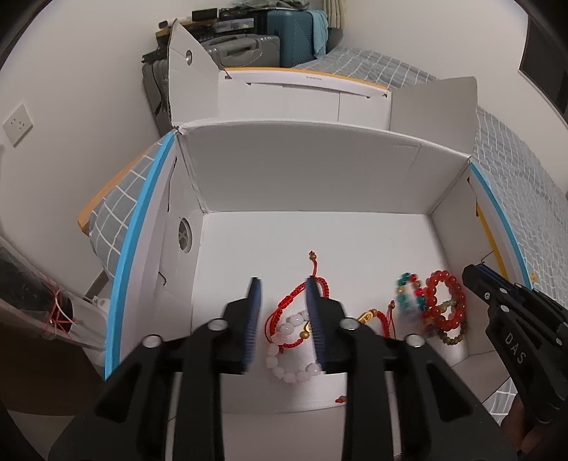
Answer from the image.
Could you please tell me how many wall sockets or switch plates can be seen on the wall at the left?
There is one plate on the wall at the left.
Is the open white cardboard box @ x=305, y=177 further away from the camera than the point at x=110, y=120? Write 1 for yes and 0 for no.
0
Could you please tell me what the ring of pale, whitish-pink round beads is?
It looks like a beaded bracelet.
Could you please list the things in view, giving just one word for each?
Box, bracelets, bed, suitcases, wall, gripper, towel
